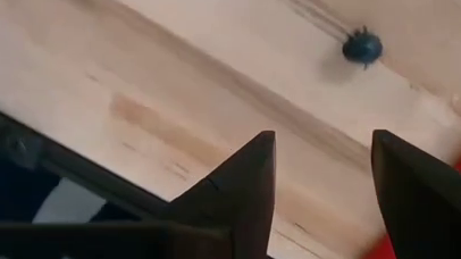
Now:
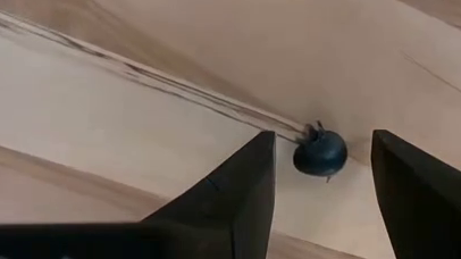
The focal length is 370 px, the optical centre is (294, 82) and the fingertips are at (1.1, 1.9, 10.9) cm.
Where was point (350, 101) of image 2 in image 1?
[389, 14]
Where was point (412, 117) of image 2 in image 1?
[432, 35]
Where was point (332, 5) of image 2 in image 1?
out of view
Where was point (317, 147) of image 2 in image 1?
[361, 38]
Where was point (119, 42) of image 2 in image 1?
out of view
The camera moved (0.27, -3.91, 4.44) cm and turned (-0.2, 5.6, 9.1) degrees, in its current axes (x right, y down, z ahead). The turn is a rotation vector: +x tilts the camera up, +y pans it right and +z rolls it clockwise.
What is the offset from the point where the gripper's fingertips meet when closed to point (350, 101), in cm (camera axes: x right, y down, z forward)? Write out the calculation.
Match in image 1: (389, 14)
Lens distortion: small
Corrected for the turn = (389, 14) rotated by (0.2, -5.6, -9.1) degrees = (340, 3)
Shift in y = 3 - 101 = -98 px
Pixels from centre = 3 - 82 = -79 px
Depth = (focal length * move down - pixels from centre * move ahead) / shift = (370 * (-3.91) - (-79) * 4.44) / (-98) = (-1446.7 - (-350.76)) / (-98) = -1095.94 / (-98) = 11.2 cm
Right of the camera = (x - centre x) * depth / focal length = (350 - 294) * 11.2 / 370 = 1.7 cm
Down from the camera = (y - centre y) * depth / focal length = (101 - 82) * 11.2 / 370 = 0.6 cm
Offset = (right, down, depth) - fingertips = (1.7, 0.6, 11.2) - (1.1, 1.9, 10.9) = (0.6, -1.3, 0.3) cm
Is that point where the fingertips would close? maybe
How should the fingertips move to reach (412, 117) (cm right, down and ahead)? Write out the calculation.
Match in image 1: (432, 35)
Lens distortion: small
Corrected for the turn = (432, 35) rotated by (0.2, -5.6, -9.1) degrees = (383, 17)
Shift in y = 17 - 117 = -100 px
Pixels from centre = 17 - 82 = -65 px
Depth = (focal length * move down - pixels from centre * move ahead) / shift = (370 * (-3.91) - (-65) * 4.44) / (-100) = (-1446.7 - (-288.6)) / (-100) = -1158.1 / (-100) = 11.6 cm
Right of the camera = (x - centre x) * depth / focal length = (412 - 294) * 11.6 / 370 = 3.7 cm
Down from the camera = (y - centre y) * depth / focal length = (117 - 82) * 11.6 / 370 = 1.1 cm
Offset = (right, down, depth) - fingertips = (3.7, 1.1, 11.6) - (1.1, 1.9, 10.9) = (2.6, -0.8, 0.7) cm
Is that point where the fingertips would close? maybe
